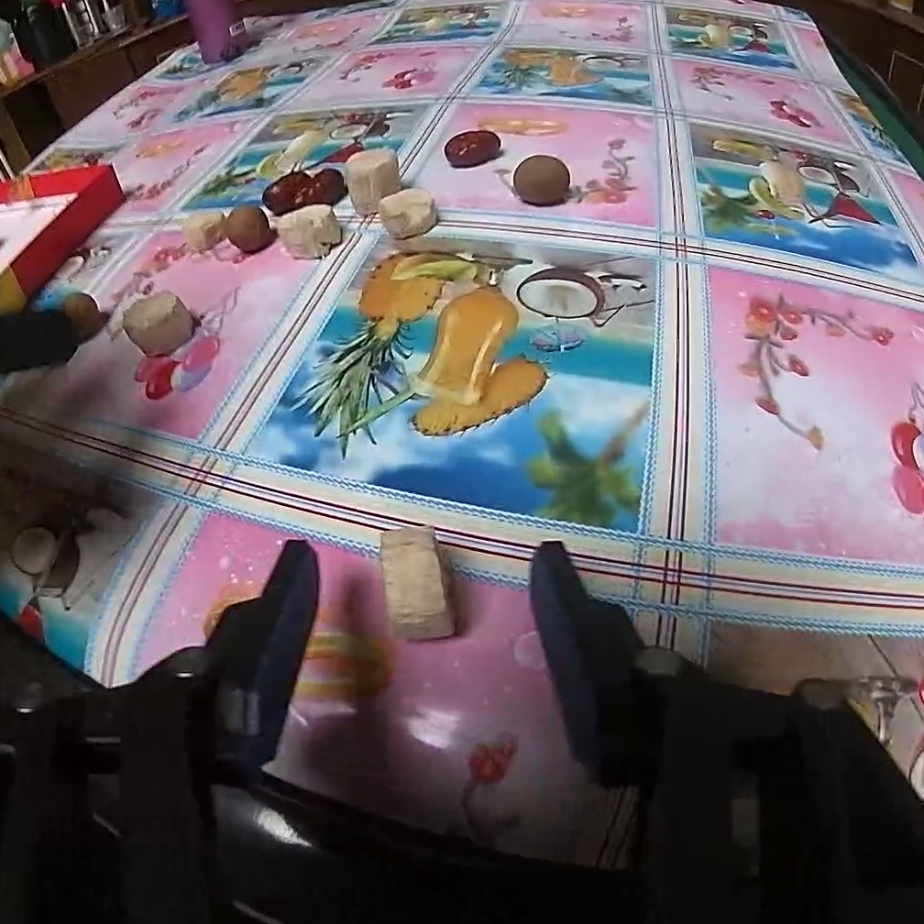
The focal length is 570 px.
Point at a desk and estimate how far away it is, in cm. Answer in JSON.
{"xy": [780, 375], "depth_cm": 16.2}
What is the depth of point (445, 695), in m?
0.12
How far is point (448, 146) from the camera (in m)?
0.27
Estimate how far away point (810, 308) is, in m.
0.18
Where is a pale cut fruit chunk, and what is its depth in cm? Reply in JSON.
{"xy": [418, 583], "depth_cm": 11.5}
